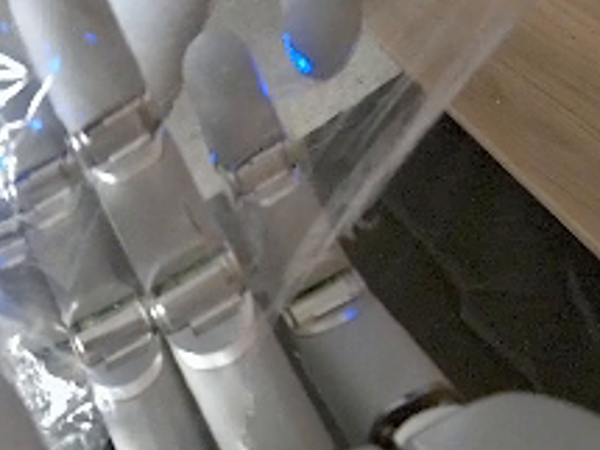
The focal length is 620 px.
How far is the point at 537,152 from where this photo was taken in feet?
2.044

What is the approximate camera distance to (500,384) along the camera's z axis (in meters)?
0.554

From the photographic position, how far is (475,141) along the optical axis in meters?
0.777

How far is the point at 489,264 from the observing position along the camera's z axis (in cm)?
64.9

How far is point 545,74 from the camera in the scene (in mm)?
562

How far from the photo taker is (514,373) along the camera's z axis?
22.02 inches

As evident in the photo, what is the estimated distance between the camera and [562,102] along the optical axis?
0.557 meters

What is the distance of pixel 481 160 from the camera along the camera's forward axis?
29.67 inches

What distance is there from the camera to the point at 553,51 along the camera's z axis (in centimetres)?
53.9
